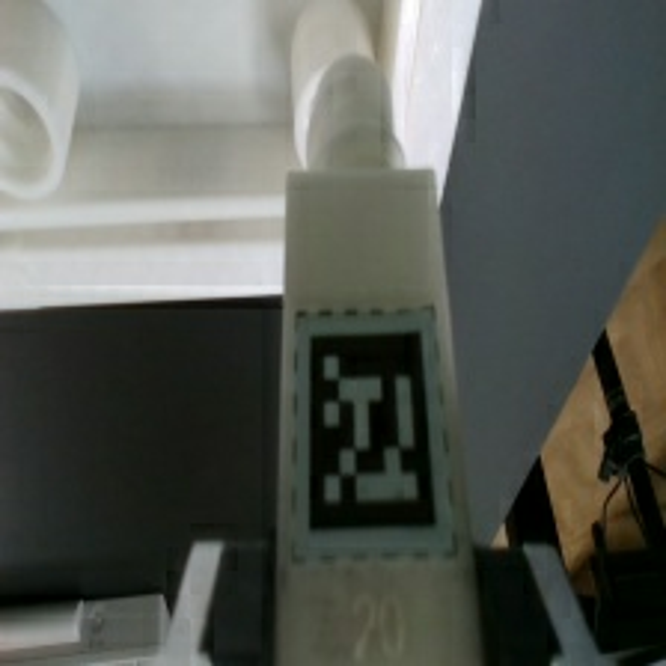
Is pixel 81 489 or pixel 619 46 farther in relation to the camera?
pixel 81 489

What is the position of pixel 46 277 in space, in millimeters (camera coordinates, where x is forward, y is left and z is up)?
(188, 116, 11)

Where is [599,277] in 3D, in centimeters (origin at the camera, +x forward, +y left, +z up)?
(28.6, -15.8, 1.7)

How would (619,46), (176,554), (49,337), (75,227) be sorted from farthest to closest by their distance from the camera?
1. (176,554)
2. (49,337)
3. (619,46)
4. (75,227)

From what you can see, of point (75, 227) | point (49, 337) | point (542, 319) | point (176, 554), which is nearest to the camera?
point (75, 227)

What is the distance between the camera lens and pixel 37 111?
17.5 centimetres

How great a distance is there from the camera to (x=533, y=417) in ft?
1.175

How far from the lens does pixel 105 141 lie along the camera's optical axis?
0.192 meters

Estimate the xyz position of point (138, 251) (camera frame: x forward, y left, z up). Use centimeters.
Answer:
(19.1, 8.1, 1.7)

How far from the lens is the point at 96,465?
31.8cm

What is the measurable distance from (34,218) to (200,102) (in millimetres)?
67

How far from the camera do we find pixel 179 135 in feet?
0.643

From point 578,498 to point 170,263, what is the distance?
2.297 m

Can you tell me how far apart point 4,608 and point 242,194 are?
36.8cm

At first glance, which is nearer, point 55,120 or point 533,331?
point 55,120

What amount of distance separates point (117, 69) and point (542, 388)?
29.2 cm

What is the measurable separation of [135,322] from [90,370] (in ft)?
0.123

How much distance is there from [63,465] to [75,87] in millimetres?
189

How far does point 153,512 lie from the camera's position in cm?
35.7

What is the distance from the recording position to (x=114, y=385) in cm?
27.9

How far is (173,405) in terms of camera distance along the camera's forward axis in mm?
296

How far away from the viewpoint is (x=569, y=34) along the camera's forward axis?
0.204 meters
